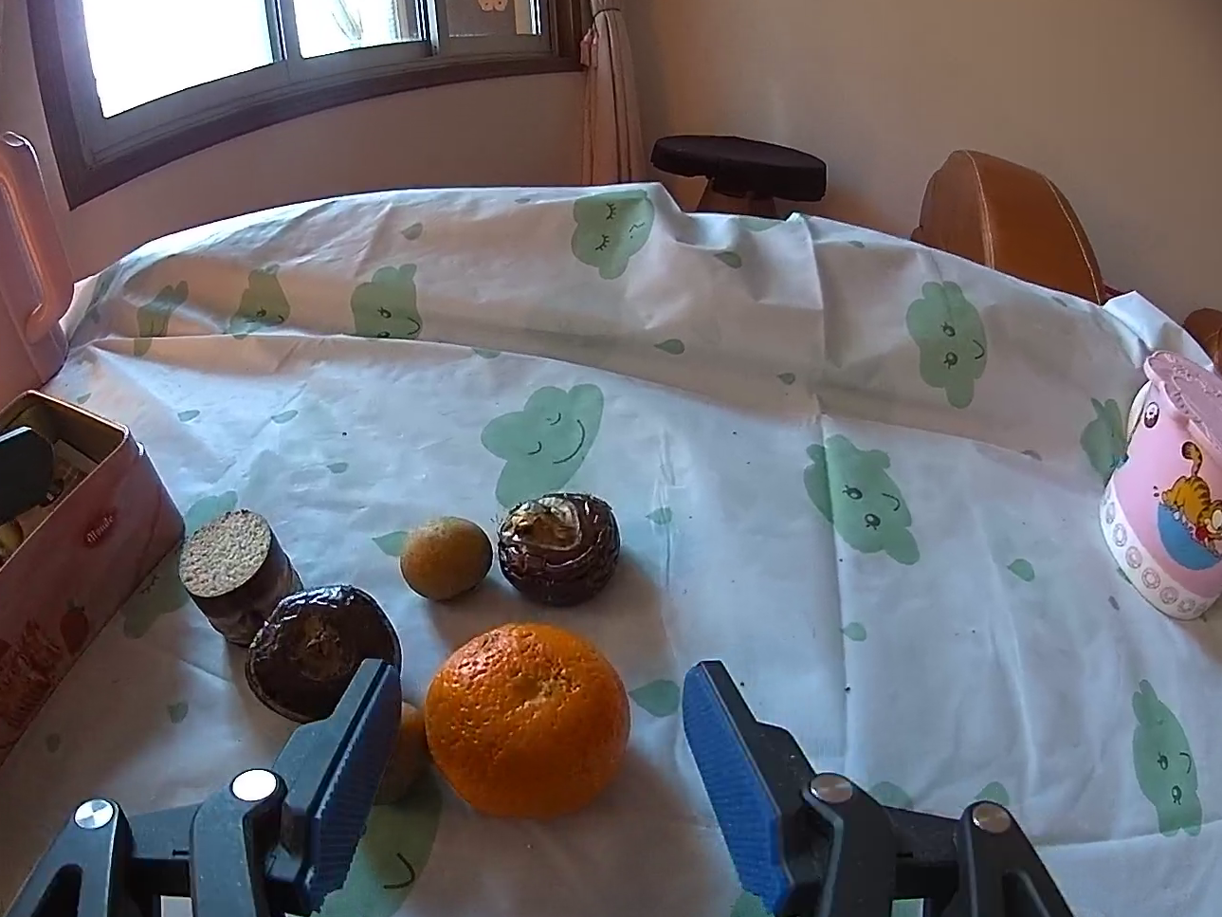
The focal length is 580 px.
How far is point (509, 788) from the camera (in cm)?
11.0
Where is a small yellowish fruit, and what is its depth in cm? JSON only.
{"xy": [411, 753], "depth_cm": 12.4}
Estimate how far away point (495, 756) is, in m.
0.11
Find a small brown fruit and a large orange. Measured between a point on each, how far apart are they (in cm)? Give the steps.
Small brown fruit: pixel (445, 559), depth ≈ 16.5 cm
Large orange: pixel (530, 720), depth ≈ 11.2 cm
Difference in the image plane ≈ 3.8 cm
Depth difference = 16.5 - 11.2 = 5.3 cm
Distance = sqrt(difference in the image plane^2 + depth difference^2) = sqrt(3.8^2 + 5.3^2) = 6.5 cm
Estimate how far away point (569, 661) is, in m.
0.12
